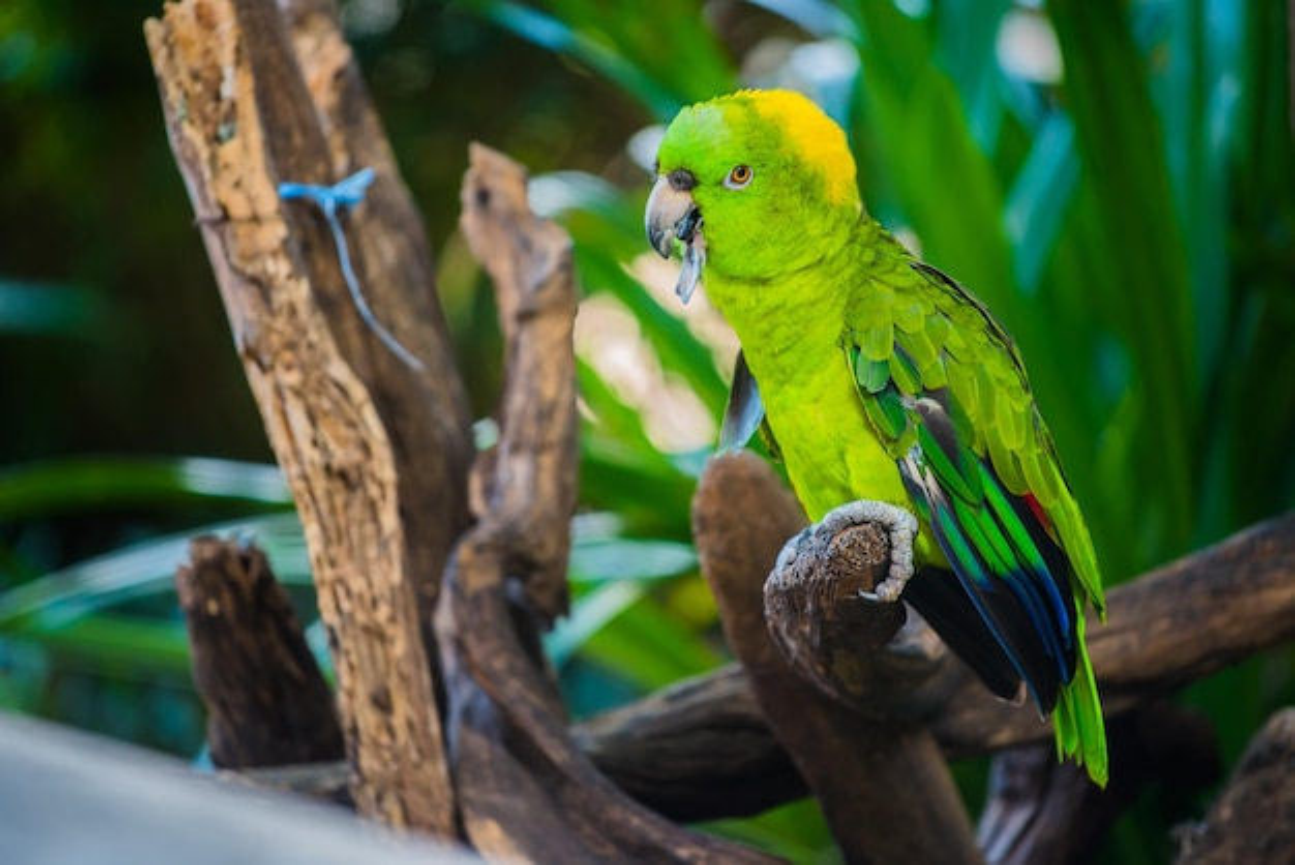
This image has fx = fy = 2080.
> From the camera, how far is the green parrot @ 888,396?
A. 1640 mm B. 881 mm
B
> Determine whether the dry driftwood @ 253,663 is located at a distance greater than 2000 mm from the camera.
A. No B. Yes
A
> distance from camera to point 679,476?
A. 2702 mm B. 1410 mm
B
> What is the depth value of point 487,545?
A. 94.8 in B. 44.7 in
B
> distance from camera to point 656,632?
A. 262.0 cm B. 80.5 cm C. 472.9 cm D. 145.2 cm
D
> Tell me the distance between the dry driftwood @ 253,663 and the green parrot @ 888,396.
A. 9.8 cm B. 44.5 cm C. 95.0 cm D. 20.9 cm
B
